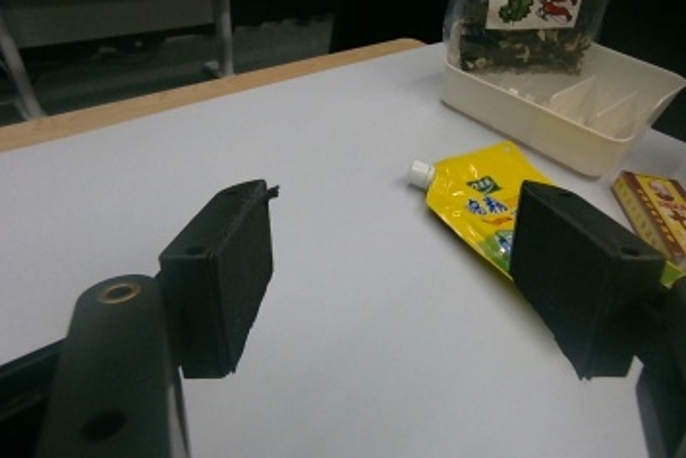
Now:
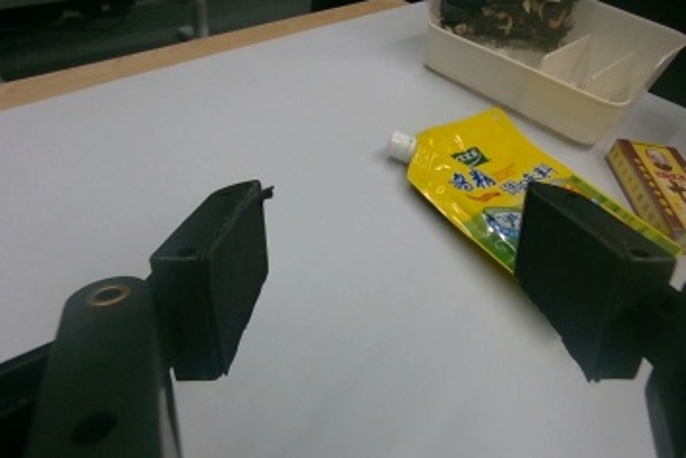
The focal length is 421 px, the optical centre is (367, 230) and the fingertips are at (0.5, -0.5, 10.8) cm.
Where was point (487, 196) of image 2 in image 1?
[500, 220]
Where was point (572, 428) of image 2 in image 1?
[575, 433]
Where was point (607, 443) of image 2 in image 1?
[607, 448]
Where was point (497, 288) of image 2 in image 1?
[508, 303]
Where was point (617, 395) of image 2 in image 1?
[617, 405]
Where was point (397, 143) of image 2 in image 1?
[416, 171]
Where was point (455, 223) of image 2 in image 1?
[470, 243]
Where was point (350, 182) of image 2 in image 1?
[373, 205]
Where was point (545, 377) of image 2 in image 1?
[551, 386]
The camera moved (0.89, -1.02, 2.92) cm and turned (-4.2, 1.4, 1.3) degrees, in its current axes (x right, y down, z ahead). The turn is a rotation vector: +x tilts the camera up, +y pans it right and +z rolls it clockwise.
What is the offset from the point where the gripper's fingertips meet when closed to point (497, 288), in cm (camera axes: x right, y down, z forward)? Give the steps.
In image 1: (508, 303)
Lens distortion: small
Corrected for the turn = (508, 303) rotated by (4.2, -1.4, -1.3) degrees = (497, 268)
Parallax in y = 268 - 288 = -20 px
Pixels from centre = 268 - 230 = 38 px
Depth = (focal length × move down - pixels from centre × move ahead) / parallax = (421 × (-1.02) - 38 × 2.92) / (-20) = (-429.42 - 110.96) / (-20) = -540.38 / (-20) = 27.0 cm
Right of the camera = (x - centre x) × depth / focal length = (497 - 367) × 27.0 / 421 = 8.3 cm
Down from the camera = (y - centre y) × depth / focal length = (288 - 230) × 27.0 / 421 = 3.7 cm
From the fingertips = (right, down, depth) - fingertips = (8.3, 3.7, 27.0) - (0.5, -0.5, 10.8) = (7.8, 4.2, 16.2) cm
Would the fingertips close on that exact spot? no
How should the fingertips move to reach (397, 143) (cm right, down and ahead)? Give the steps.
In image 1: (416, 171)
Lens distortion: small
Corrected for the turn = (416, 171) rotated by (4.2, -1.4, -1.3) degrees = (404, 138)
Parallax in x = 404 - 397 = 7 px, too small to triangulate
Estimated depth ≈ 33.6 cm
Right of the camera = (x - centre x) × depth / focal length = (397 - 367) × 33.6 / 421 = 2.4 cm
Down from the camera = (y - centre y) × depth / focal length = (143 - 230) × 33.6 / 421 = -6.9 cm
From the fingertips = (right, down, depth) - fingertips = (2.4, -6.9, 33.6) - (0.5, -0.5, 10.8) = (1.9, -6.4, 22.8) cm
Would the fingertips close on that exact spot? no
